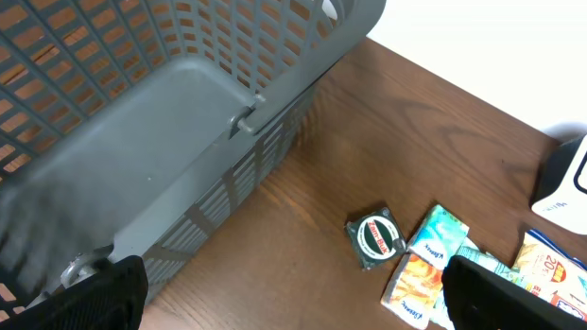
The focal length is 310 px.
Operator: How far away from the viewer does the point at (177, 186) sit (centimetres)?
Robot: 14.8 centimetres or so.
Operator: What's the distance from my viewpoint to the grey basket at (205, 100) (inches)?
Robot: It's roughly 17.9 inches from the lens.
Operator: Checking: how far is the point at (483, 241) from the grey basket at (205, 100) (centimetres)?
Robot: I get 45.0 centimetres.
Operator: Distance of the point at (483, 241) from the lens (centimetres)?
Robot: About 43.3 centimetres from the camera.
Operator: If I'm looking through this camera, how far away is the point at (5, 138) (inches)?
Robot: About 13.0 inches.
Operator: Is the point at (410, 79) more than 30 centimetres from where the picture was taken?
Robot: yes
